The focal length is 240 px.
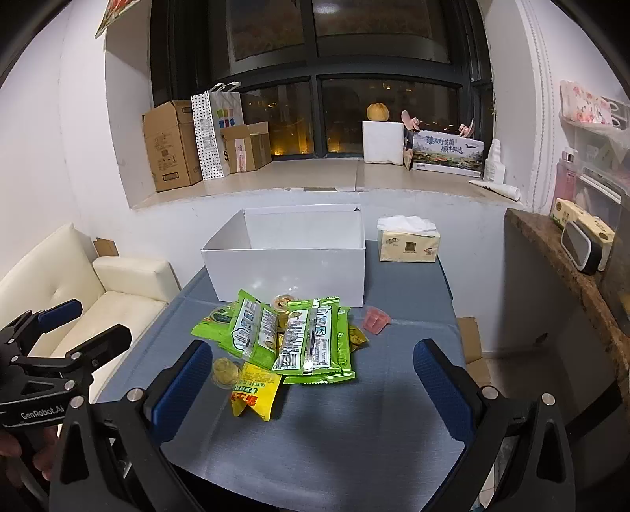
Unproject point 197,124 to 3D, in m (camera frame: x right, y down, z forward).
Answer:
(-0.469, -0.612, 0.785)

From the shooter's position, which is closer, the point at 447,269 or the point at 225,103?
the point at 447,269

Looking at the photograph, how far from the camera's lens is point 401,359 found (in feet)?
1.058

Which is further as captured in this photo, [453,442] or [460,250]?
[460,250]

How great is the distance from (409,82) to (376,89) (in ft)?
0.540

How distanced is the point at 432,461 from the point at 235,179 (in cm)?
97.4

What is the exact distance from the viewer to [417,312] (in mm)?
395

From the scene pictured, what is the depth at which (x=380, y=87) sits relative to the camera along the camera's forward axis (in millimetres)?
826

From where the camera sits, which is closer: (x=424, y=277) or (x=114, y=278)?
(x=424, y=277)

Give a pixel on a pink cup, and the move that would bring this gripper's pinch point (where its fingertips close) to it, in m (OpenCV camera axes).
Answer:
[375, 320], offset (0.099, 0.037, 0.228)

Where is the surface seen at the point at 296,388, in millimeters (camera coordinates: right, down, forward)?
(-19, 158, 301)

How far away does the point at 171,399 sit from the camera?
2.67 inches

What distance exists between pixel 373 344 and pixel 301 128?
1051mm

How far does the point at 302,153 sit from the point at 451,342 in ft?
3.476

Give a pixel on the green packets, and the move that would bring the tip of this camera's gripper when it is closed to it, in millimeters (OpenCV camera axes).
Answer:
(299, 338), offset (-14, 44, 157)

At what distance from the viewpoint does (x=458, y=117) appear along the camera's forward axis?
80.1 cm

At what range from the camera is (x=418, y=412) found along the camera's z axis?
0.250 metres

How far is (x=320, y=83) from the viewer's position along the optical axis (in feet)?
2.820

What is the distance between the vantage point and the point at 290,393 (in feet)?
0.970
